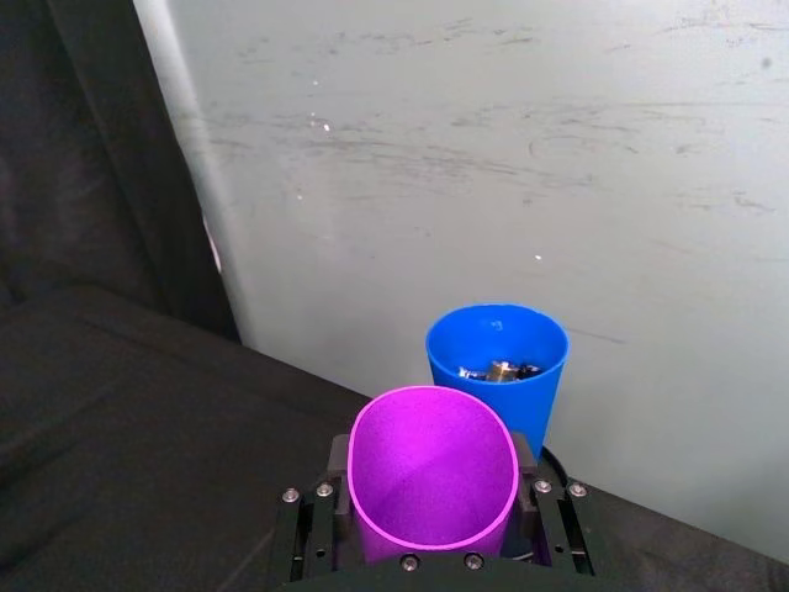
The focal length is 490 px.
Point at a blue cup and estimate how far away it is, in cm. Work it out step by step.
Position in the image: (475, 336)
Endpoints: (445, 316), (554, 395)
Span in the image = sqrt((554 - 445)^2 + (395 - 316)^2) = 135 px
Actual span: about 6.2 cm
Distance = focal length * actual span / span in the image = 490 * 6.2 / 135 = 22.5 cm
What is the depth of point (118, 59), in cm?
70.1
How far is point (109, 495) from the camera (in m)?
0.378
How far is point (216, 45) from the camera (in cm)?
74.7
